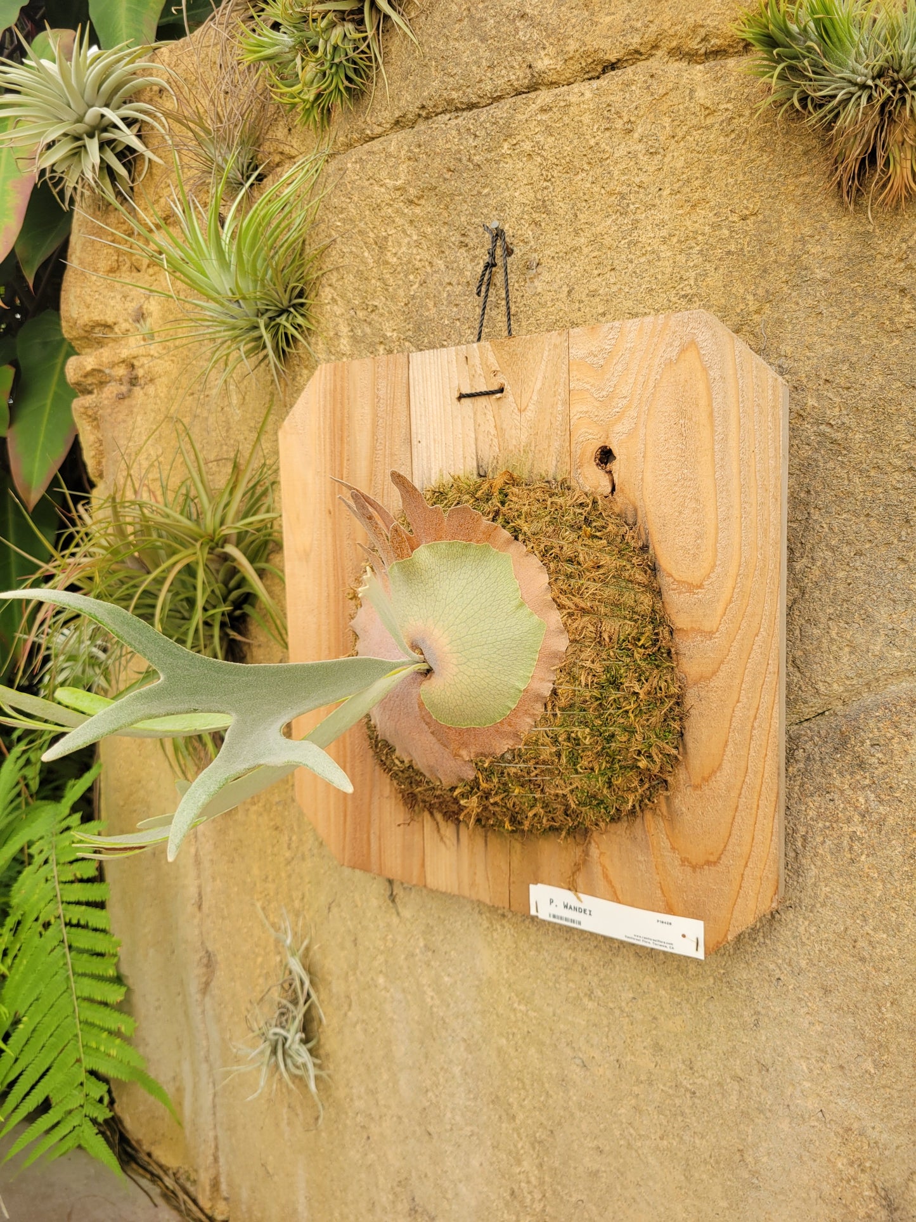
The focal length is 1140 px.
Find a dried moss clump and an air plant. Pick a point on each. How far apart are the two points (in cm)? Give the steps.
Dried moss clump: at (591, 685), depth ~ 57.2 cm
Air plant: at (161, 579), depth ~ 80.6 cm
Difference across the image ~ 28.2 cm
Depth difference = 80.6 - 57.2 = 23.4 cm
Straight-line distance = sqrt(difference across the image**2 + depth difference**2) = sqrt(28.2**2 + 23.4**2) = 36.6 cm
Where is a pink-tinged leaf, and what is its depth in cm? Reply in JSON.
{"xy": [40, 407], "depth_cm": 100.0}
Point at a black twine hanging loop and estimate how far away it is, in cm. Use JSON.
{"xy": [489, 275], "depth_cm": 69.8}
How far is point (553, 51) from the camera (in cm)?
66.1
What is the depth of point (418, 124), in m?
0.72
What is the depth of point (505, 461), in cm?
62.5
